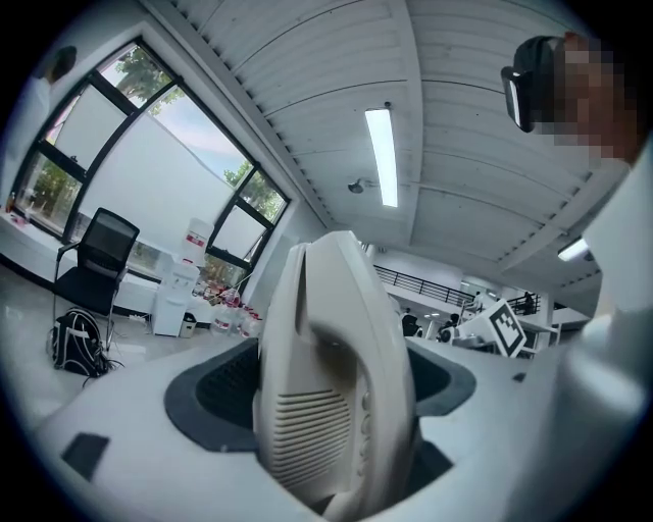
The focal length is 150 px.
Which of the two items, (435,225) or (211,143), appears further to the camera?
(435,225)

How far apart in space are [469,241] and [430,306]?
498.2 centimetres

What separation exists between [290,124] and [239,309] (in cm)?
264.8

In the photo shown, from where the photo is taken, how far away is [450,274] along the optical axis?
5.885 m

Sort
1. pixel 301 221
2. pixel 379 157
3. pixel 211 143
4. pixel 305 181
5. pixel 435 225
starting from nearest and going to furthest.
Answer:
pixel 379 157 → pixel 211 143 → pixel 435 225 → pixel 305 181 → pixel 301 221

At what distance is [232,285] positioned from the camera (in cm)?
229.0

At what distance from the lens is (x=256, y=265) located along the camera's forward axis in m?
2.487

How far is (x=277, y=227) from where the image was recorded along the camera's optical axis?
2662mm

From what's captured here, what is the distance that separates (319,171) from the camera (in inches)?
86.98

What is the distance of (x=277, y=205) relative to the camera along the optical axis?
8.757 ft

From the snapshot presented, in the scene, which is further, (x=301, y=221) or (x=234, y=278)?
(x=301, y=221)

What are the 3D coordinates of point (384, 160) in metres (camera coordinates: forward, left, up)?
(1.219, -0.522, 0.958)

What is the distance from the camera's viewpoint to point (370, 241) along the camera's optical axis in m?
3.187

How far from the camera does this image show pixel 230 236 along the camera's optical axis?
2.078 metres

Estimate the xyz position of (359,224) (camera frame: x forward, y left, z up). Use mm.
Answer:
(3294, -701, 850)

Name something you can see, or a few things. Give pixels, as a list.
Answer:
- ribbed handset (332,378)
- black chair (97,256)

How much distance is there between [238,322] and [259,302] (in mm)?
439

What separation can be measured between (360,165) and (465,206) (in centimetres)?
149.1
